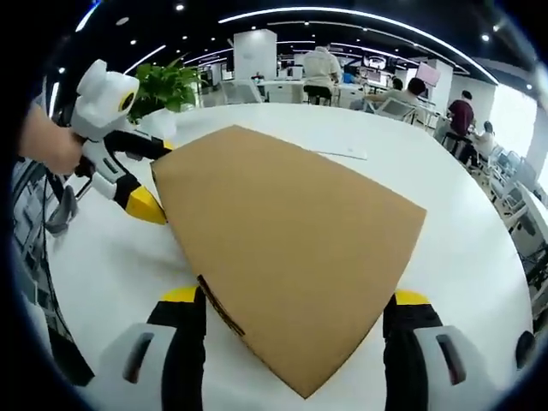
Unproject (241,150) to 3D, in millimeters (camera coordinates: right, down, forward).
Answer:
(-53, -67, 193)

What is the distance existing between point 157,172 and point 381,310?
245 mm

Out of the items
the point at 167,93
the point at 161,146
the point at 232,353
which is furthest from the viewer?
the point at 167,93

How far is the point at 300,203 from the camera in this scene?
0.123 m

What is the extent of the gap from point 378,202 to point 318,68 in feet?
8.583

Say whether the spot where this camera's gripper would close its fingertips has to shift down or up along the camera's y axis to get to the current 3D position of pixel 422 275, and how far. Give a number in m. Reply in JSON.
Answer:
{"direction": "down", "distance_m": 0.028}

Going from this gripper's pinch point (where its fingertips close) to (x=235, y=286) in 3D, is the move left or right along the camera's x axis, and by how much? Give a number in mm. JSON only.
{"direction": "left", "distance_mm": 38}

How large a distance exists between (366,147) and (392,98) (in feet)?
6.333

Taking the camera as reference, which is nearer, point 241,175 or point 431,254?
point 241,175

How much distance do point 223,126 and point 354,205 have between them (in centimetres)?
61.3

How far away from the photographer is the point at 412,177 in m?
0.333

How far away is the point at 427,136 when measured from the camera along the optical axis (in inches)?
24.75

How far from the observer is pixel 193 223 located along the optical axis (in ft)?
0.375

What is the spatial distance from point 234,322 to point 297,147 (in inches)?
6.78

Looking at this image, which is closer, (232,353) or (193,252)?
(193,252)

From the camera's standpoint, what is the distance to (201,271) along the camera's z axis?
0.087 meters

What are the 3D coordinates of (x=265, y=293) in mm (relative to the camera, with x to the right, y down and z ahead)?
(-11, 41, 80)

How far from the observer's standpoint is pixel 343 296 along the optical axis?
0.254 feet

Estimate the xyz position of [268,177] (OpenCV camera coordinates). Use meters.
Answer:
(-0.017, -0.026, 0.149)

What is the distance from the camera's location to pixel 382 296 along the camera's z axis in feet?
0.244

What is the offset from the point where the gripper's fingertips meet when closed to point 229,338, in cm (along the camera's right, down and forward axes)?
(-6.7, 6.6, 0.3)

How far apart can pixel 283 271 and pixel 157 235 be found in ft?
0.762

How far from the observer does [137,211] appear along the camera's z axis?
12.5 centimetres

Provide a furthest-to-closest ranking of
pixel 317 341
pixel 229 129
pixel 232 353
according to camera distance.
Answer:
pixel 229 129
pixel 232 353
pixel 317 341

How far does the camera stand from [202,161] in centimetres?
18.0

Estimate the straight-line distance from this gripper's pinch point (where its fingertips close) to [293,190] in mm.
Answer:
70
